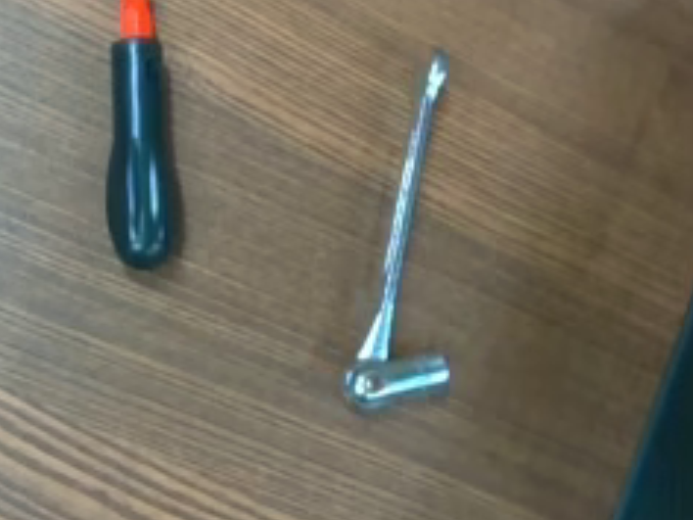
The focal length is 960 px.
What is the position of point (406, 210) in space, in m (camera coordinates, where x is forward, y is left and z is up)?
(0.343, -0.020, 0.017)

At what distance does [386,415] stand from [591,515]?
0.276 ft

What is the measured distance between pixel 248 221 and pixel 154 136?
0.045 metres

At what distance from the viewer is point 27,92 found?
31.3cm

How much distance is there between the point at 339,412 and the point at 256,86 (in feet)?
0.386

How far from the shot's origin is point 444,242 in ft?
1.149

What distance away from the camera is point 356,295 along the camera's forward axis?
1.105 feet

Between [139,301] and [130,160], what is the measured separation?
0.155ft

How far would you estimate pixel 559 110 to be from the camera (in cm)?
37.3

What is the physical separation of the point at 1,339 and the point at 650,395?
9.18 inches

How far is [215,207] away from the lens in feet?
1.072

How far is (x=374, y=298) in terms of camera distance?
339mm

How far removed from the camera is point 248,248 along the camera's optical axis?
0.328 m

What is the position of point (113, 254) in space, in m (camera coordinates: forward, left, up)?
(0.313, 0.079, 0.002)

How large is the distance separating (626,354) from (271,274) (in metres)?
0.136

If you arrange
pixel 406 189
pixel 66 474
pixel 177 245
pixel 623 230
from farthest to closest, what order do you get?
pixel 623 230
pixel 406 189
pixel 177 245
pixel 66 474

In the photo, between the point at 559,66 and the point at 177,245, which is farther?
the point at 559,66

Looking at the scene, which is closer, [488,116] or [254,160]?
[254,160]

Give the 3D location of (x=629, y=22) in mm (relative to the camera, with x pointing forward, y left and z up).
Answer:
(389, -107, 92)

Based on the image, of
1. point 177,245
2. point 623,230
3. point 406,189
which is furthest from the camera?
point 623,230

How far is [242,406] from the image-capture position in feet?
1.044

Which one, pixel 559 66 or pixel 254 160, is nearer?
pixel 254 160

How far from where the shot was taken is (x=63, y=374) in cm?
30.2
